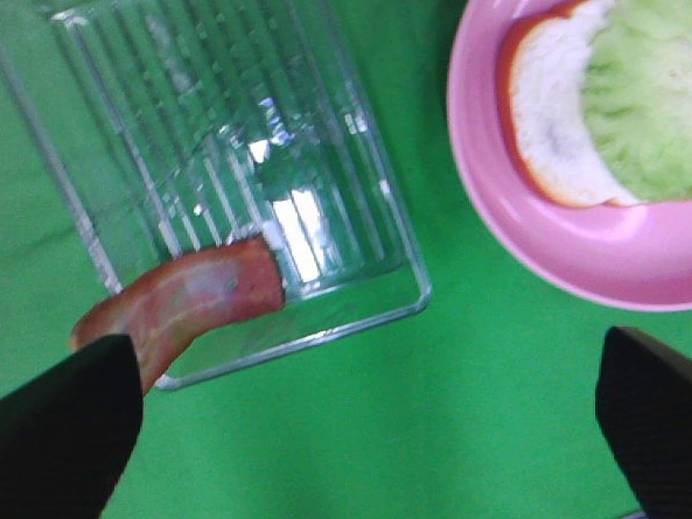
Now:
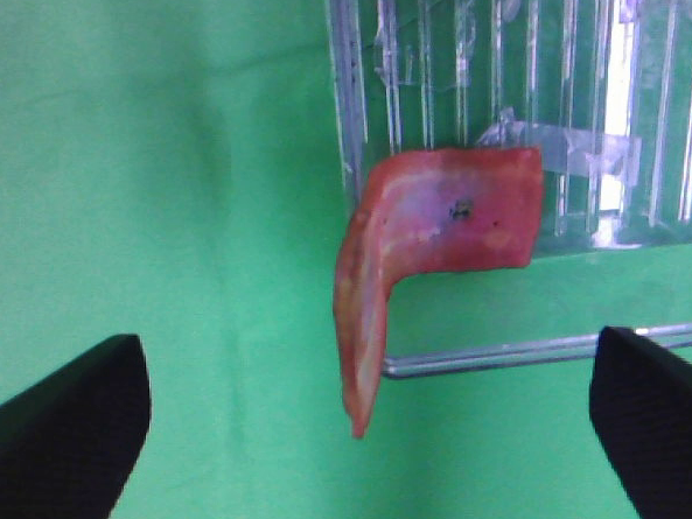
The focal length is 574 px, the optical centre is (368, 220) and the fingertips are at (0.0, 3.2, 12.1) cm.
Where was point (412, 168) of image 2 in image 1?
[188, 265]
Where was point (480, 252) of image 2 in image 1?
[250, 306]
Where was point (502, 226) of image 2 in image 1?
[257, 288]
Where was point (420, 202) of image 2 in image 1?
[201, 284]
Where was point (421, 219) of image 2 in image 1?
[205, 294]
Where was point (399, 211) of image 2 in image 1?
[186, 292]
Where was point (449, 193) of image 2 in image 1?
[220, 274]
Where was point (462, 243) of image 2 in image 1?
[239, 303]
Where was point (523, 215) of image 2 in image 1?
[266, 278]
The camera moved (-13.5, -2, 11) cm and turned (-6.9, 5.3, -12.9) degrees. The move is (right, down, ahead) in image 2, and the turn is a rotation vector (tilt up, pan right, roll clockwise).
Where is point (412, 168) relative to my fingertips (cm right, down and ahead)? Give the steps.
In image 1: (188, 265)
Lens distortion: small
Corrected for the turn = (188, 265) rotated by (6.9, -5.3, 12.9) degrees = (130, 148)
Parallax in x = 130 − 412 = -282 px
Pixels from centre = 130 − 368 = -238 px
Depth = (focal length × move right − pixels from centre × move ahead) / parallax = (574 × (-13.5) − (-238) × 11) / (-282) = (-7749 − (-2618)) / (-282) = -5131 / (-282) = 18.2 cm
Right of the camera = (x − centre x) × depth / focal length = (412 − 368) × 18.2 / 574 = 1.4 cm
Down from the camera = (y − centre y) × depth / focal length = (168 − 220) × 18.2 / 574 = -1.6 cm
Offset = (right, down, depth) − fingertips = (1.4, -1.6, 18.2) − (0.0, 3.2, 12.1) = (1.4, -4.8, 6.1) cm
Between the fingers? no
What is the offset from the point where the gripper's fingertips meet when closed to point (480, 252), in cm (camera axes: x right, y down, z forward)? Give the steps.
In image 1: (250, 306)
Lens distortion: small
Corrected for the turn = (250, 306) rotated by (6.9, -5.3, 12.9) degrees = (186, 203)
Parallax in x = 186 − 480 = -294 px
Pixels from centre = 186 − 368 = -182 px
Depth = (focal length × move right − pixels from centre × move ahead) / parallax = (574 × (-13.5) − (-182) × 11) / (-294) = (-7749 − (-2002)) / (-294) = -5747 / (-294) = 19.5 cm
Right of the camera = (x − centre x) × depth / focal length = (480 − 368) × 19.5 / 574 = 3.8 cm
Down from the camera = (y − centre y) × depth / focal length = (252 − 220) × 19.5 / 574 = 1.1 cm
Offset = (right, down, depth) − fingertips = (3.8, 1.1, 19.5) − (0.0, 3.2, 12.1) = (3.8, -2.1, 7.4) cm
Between the fingers? no
